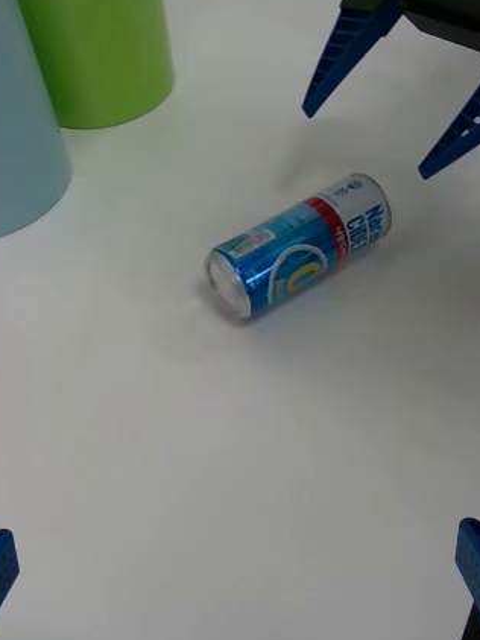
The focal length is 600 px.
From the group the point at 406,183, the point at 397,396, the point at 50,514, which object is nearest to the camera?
the point at 50,514

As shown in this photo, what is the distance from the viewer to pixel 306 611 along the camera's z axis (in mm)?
300

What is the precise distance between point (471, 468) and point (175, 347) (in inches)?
8.14

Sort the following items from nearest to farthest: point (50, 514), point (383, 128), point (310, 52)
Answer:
point (50, 514) → point (383, 128) → point (310, 52)

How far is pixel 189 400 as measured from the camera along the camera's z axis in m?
0.389

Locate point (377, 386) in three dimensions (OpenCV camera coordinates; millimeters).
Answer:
(89, 44, 384)

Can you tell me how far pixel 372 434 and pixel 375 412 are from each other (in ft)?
0.051

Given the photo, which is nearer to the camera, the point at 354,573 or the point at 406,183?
the point at 354,573

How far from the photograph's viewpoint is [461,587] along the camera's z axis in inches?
11.81

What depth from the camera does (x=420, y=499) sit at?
0.333 metres

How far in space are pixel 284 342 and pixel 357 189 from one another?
0.121m

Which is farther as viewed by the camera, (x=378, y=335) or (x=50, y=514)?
(x=378, y=335)

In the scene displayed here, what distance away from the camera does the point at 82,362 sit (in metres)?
0.413

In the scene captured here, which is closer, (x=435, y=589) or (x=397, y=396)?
(x=435, y=589)

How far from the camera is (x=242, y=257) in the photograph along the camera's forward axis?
395mm

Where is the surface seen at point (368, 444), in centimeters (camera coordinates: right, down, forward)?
(7.8, 7.6, 35.9)

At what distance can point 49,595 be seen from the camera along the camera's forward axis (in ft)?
1.038

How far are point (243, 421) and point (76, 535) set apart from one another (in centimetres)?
12.1

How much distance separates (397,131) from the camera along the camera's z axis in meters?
0.551

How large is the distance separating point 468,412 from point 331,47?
265 millimetres

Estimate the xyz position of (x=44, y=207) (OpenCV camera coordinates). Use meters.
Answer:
(-0.163, -0.093, 0.508)

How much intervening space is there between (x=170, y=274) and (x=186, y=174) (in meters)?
0.117

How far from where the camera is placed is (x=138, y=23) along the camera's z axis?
53.1 cm
